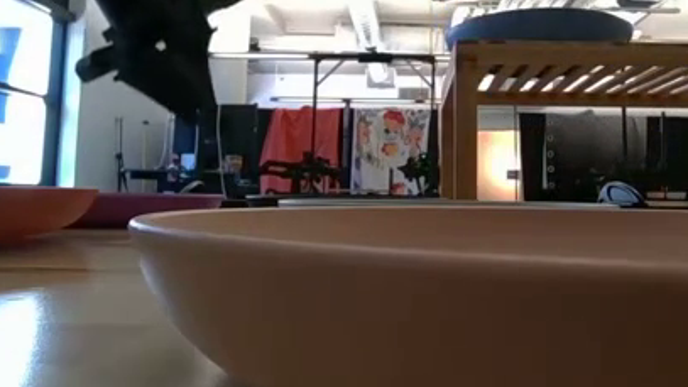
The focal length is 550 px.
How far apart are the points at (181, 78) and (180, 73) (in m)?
0.005
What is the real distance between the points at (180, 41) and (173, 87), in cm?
6.9
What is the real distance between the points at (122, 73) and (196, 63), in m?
0.064
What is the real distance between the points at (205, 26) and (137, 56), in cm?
7.1
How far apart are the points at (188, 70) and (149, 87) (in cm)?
4.1
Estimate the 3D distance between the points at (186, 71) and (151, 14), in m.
0.053
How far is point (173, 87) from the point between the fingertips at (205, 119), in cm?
4.0
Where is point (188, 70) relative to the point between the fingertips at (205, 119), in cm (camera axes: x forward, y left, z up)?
-3.1, 0.3, 4.1
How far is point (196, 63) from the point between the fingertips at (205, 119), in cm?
5.3
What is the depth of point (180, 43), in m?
0.446
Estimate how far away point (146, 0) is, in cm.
45.3
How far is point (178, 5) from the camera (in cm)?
41.5
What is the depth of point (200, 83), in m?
0.482
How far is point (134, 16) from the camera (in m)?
0.443
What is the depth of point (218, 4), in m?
0.427
